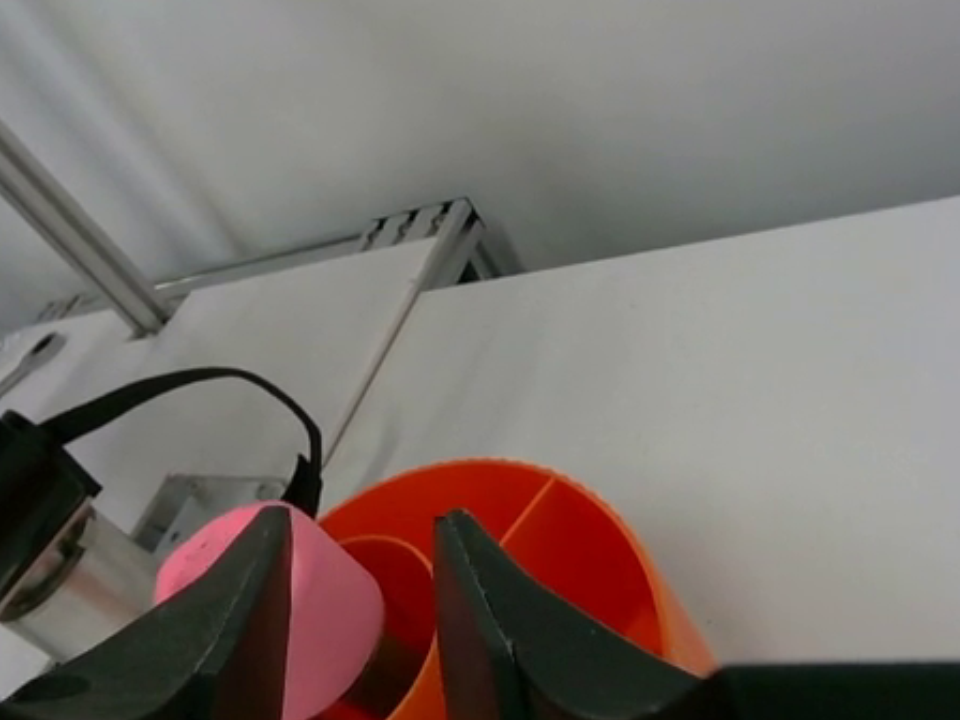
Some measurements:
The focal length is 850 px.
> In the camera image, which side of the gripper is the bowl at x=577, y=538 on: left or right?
Right
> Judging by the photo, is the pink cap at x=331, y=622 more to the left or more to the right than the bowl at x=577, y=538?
Left
